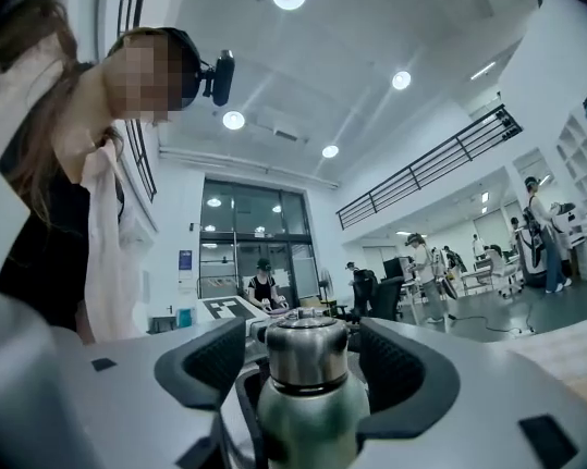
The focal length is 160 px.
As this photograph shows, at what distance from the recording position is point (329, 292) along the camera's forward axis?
13.881 feet

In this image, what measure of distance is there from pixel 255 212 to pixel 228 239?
131.5 cm

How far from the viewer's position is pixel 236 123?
3632 millimetres

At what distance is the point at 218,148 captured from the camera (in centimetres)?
457.6

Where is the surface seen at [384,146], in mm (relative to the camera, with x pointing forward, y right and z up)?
(4583, 2985, 2929)

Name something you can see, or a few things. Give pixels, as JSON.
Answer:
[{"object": "steel lid", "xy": [306, 355]}]

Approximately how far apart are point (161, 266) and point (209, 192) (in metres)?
2.56

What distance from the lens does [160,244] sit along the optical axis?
3.54 metres

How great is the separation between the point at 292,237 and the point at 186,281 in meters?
3.29

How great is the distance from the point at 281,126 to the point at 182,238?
3852 mm

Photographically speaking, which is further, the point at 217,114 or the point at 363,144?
the point at 363,144

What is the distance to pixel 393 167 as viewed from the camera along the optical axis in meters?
4.34

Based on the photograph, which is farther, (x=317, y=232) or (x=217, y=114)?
(x=317, y=232)

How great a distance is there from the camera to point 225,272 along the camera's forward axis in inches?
160.93

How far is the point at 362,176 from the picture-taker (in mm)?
5451

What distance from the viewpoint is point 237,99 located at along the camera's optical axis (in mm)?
3432

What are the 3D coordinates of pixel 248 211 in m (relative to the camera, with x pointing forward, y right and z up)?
(5.113, -1.422, 0.729)

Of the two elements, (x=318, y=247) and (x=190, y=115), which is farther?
(x=318, y=247)
